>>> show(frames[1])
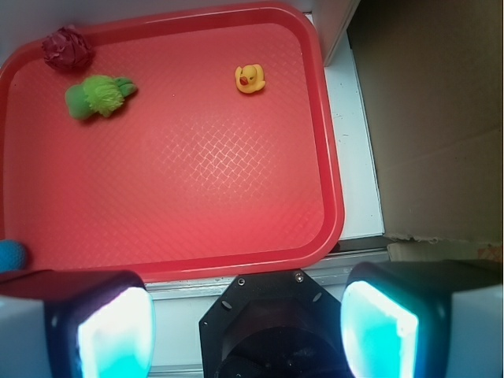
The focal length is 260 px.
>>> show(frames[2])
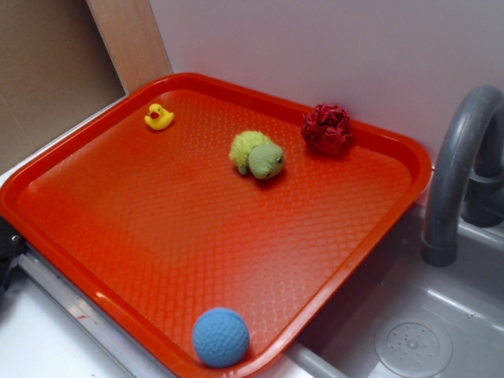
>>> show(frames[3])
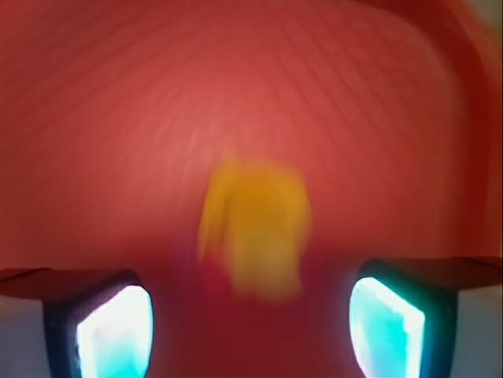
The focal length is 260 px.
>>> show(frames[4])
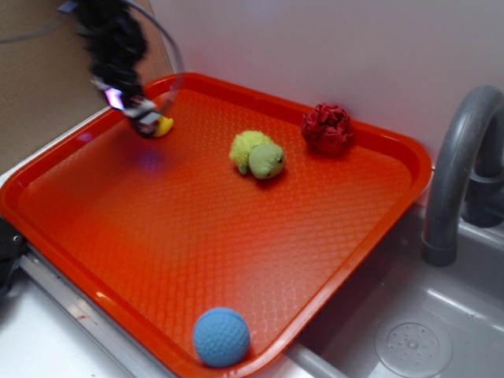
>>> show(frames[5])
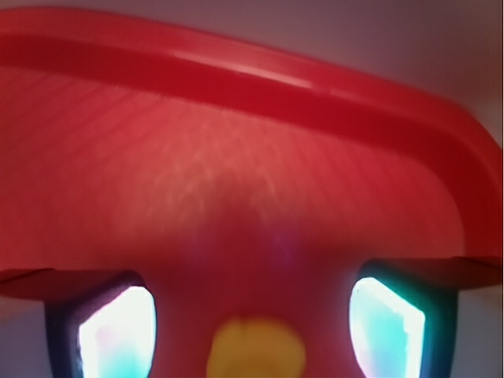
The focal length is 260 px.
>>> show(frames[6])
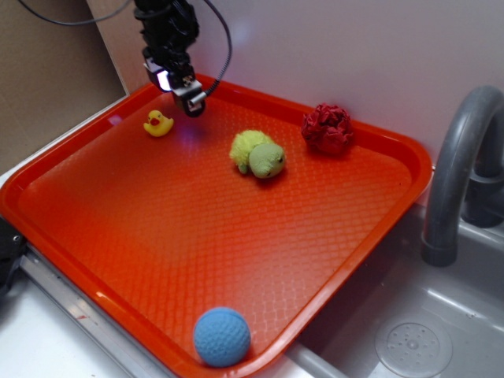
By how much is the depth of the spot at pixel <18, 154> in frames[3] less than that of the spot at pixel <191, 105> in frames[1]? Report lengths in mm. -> 205 mm
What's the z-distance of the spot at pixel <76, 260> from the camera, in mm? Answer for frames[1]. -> about 292 mm
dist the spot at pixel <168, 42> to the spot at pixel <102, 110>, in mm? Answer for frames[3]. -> about 39 mm
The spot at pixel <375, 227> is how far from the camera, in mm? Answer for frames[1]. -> about 298 mm
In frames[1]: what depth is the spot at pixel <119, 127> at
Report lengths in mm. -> about 303 mm
